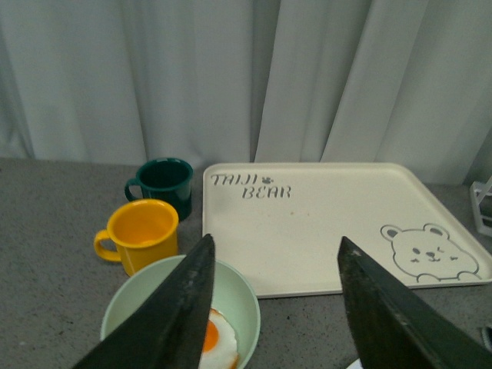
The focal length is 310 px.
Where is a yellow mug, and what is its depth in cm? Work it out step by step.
Pixel: (142, 231)
Edges: (97, 254), (177, 217)
Size in the image = sqrt((177 - 97)^2 + (254 - 217)^2) = 88 px
Real size: about 10.2 cm
Distance = focal length * real size / size in the image = 310 * 10.2 / 88 = 35.9 cm
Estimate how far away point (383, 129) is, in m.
0.523
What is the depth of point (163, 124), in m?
0.515
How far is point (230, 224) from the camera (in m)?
0.441
